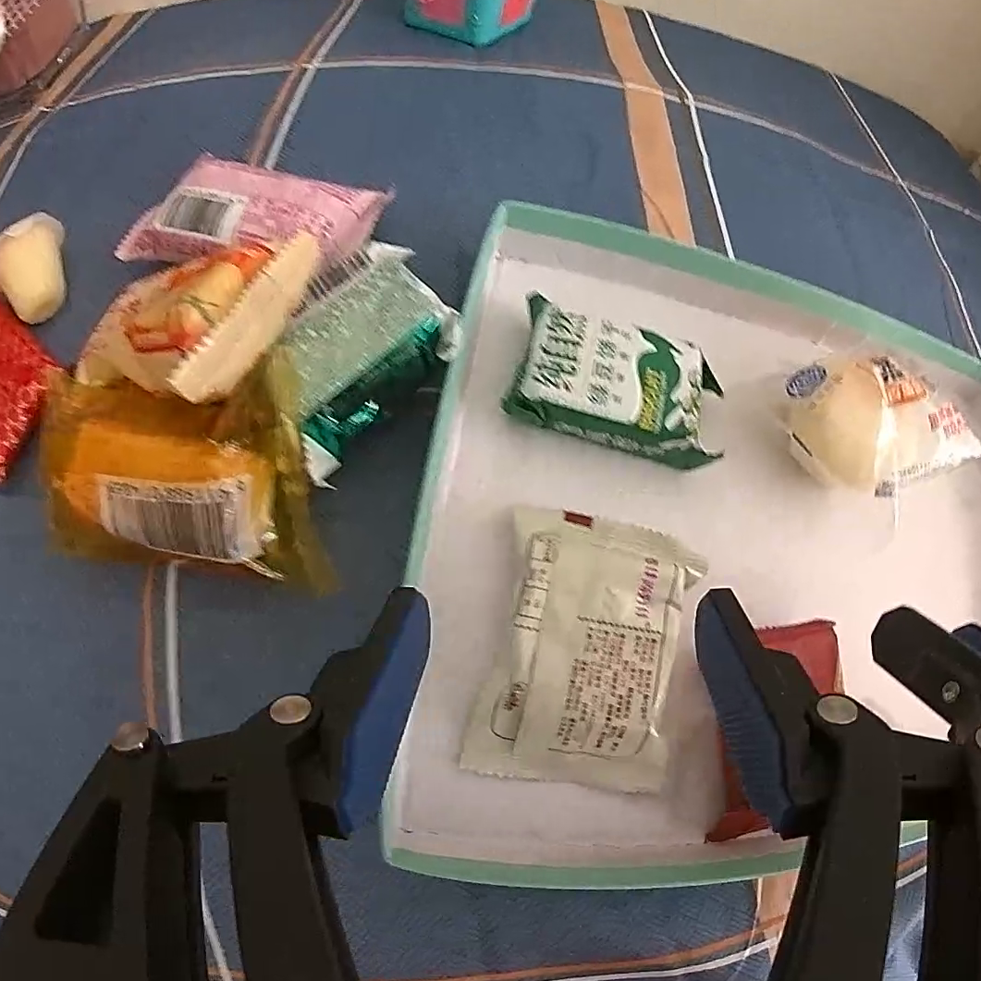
Placing cropped thumbnails of the wrapped pale bun and the green-and-white packet at (x=611, y=391) side by side in their original left-to-right order, which would be at the right end, the green-and-white packet at (x=611, y=391) or the wrapped pale bun?
The wrapped pale bun

Putting the wrapped pale bun and the green-and-white packet at (x=611, y=391) in a lunchbox without changing their sideways order in the image, on which side does the wrapped pale bun end up: left or right?
Right

